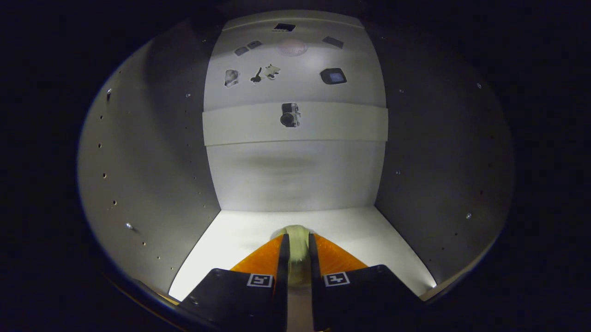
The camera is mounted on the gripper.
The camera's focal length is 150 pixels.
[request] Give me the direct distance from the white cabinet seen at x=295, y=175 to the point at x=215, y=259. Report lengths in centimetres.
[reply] Measured in 3D, the distance from the white cabinet seen at x=295, y=175 to the point at x=215, y=259 is 20.9 centimetres.
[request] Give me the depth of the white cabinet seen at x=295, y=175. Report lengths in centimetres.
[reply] The white cabinet seen at x=295, y=175 appears at a camera distance of 27.0 centimetres.
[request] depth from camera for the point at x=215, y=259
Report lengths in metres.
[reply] The point at x=215, y=259 appears at a camera distance of 0.150 metres.
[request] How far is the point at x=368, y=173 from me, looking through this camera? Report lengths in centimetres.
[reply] The camera sees the point at x=368, y=173 at a depth of 27.5 centimetres.
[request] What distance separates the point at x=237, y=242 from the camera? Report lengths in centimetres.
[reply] The range from the camera to the point at x=237, y=242 is 19.4 centimetres.
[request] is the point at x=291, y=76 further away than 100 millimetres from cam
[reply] yes
